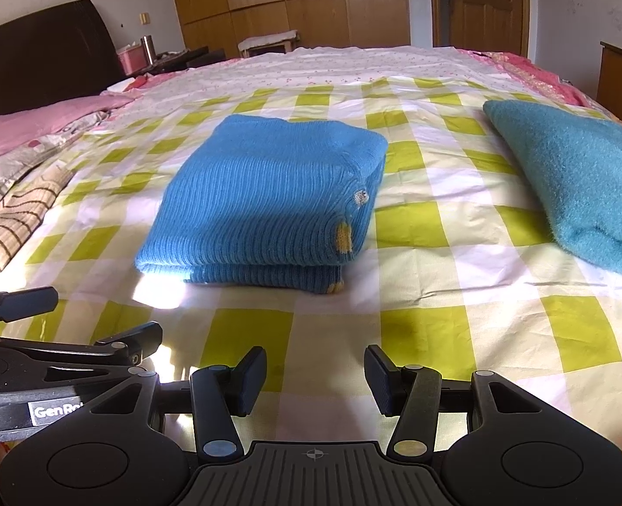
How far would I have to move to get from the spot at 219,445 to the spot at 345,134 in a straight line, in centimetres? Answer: Roughly 30.5 centimetres
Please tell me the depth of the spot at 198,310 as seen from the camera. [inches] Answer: Roughly 8.7 inches
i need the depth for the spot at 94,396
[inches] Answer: Roughly 3.4 inches
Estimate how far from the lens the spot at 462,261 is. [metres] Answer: Roughly 0.219 metres
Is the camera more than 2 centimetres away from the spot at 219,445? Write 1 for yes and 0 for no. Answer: 1
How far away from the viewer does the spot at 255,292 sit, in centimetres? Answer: Roughly 22.7 centimetres
